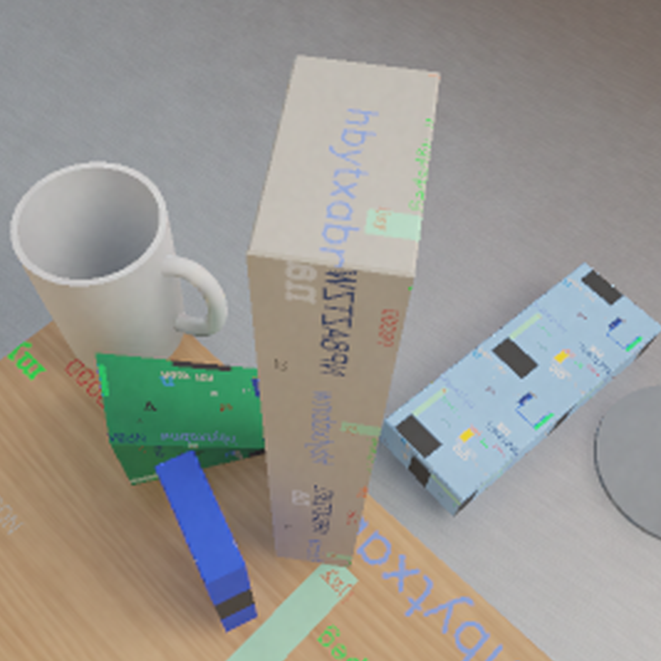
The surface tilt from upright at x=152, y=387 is 56 degrees.
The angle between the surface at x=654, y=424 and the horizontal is 0 degrees.
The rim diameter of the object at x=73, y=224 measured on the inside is 0.066 m.
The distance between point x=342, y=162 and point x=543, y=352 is 0.265 m.
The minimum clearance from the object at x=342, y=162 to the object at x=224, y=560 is 0.020 m.
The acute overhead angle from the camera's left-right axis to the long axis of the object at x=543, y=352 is 41 degrees.
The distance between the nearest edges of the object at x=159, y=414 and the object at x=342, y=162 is 0.005 m.
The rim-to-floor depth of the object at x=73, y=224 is 0.085 m.
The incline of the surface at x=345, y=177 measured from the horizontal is 0 degrees.
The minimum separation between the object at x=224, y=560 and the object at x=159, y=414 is 0.031 m.
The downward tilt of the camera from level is 59 degrees.
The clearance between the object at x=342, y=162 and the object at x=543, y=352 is 0.010 m.
